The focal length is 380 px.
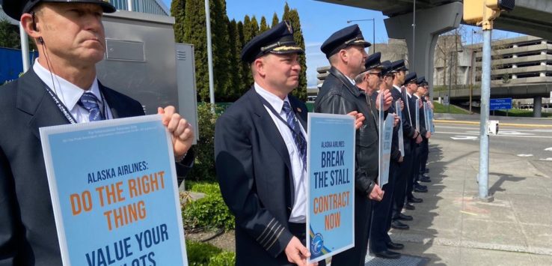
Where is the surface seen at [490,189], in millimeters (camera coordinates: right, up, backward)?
(3966, -1038, -7125)

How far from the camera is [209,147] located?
7.09 metres

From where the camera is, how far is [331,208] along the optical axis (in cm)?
210

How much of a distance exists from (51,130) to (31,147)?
234mm

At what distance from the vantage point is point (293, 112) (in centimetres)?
229

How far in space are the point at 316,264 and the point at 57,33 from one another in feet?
5.03

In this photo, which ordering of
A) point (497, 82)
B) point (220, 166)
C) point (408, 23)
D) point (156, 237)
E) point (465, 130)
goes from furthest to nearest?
point (497, 82), point (408, 23), point (465, 130), point (220, 166), point (156, 237)

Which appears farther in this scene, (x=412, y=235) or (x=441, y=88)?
(x=441, y=88)

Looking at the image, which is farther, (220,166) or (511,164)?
(511,164)

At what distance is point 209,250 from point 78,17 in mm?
2637

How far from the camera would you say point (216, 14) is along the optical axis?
69.1 ft

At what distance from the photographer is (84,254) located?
1.18 meters

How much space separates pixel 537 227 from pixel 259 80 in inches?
188

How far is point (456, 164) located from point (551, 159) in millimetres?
3090

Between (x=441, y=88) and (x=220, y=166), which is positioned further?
(x=441, y=88)

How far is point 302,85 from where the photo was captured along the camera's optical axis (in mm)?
27812

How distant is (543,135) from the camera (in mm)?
16828

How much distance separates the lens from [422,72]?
84.8ft

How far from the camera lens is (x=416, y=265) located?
3.91 metres

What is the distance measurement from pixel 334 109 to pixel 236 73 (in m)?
22.0

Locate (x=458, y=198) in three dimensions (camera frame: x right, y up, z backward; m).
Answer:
(3.07, -1.10, -6.46)

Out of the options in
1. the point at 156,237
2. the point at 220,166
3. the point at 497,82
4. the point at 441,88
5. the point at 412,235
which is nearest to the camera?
the point at 156,237

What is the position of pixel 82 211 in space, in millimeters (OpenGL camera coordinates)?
(-600, -244, -1194)
